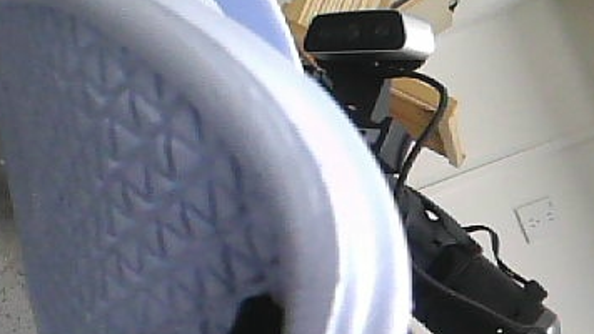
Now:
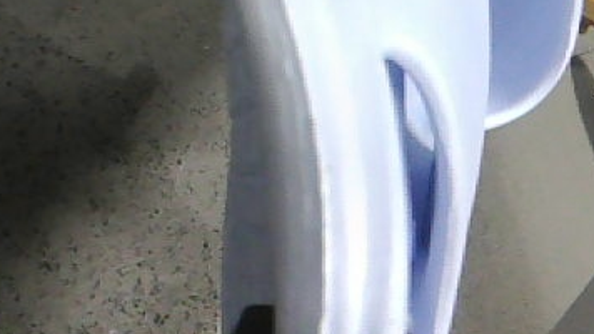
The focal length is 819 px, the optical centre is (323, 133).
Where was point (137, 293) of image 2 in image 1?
out of view
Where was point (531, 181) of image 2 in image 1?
out of view
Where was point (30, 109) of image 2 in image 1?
out of view
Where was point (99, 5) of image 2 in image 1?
out of view
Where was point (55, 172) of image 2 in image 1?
out of view
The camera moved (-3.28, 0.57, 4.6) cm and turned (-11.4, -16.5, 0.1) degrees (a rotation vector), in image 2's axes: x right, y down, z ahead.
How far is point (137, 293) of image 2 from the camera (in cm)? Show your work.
Match in image 1: out of view, so can't triangulate
Depth by eye ~ 27.3 cm
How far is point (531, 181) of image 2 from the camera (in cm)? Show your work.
Match in image 1: out of view, so can't triangulate
Depth by eye ~ 76.9 cm
